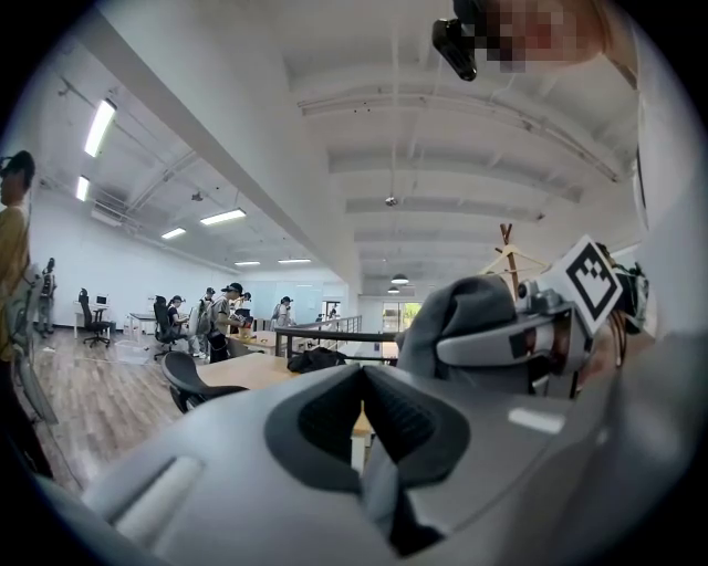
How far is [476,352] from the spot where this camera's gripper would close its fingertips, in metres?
0.090

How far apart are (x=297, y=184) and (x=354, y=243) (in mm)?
3833

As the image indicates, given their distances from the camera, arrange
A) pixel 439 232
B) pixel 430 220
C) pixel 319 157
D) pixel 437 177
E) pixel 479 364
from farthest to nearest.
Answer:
pixel 439 232, pixel 430 220, pixel 437 177, pixel 319 157, pixel 479 364

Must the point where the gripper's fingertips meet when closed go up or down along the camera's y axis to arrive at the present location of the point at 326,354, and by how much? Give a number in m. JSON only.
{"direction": "down", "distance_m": 0.511}

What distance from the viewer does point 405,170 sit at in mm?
2537

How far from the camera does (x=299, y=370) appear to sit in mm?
1118

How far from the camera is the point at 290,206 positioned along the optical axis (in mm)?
1659

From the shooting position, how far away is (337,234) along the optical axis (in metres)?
3.587

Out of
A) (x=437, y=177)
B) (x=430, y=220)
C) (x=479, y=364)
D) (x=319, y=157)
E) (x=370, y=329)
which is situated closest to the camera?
(x=479, y=364)

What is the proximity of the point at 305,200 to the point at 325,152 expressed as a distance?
1.159m

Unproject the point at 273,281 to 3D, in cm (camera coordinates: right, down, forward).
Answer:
(-321.5, -3.7, 591.8)

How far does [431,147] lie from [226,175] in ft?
9.295

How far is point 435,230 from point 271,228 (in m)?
5.047

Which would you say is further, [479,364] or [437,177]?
[437,177]

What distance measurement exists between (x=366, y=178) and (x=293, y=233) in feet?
6.700

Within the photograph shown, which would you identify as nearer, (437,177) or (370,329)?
(437,177)

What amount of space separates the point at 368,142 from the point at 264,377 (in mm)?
3182

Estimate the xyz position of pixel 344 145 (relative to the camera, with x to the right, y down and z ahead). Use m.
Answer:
(-0.225, -2.182, 2.210)

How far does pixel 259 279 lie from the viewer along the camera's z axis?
19.491 feet

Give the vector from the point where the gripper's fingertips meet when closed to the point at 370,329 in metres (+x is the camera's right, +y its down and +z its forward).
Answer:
(0.407, 1.706, 5.887)

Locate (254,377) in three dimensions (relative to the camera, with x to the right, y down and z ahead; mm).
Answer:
(-706, 650, 940)

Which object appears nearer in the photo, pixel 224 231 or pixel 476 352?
pixel 476 352

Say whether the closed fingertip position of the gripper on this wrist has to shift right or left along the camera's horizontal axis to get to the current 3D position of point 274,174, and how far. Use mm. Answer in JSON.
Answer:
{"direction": "left", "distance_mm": 790}

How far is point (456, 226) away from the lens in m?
4.468

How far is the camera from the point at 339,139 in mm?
2101

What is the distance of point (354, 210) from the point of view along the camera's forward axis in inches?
153.22

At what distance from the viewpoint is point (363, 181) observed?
3.152m
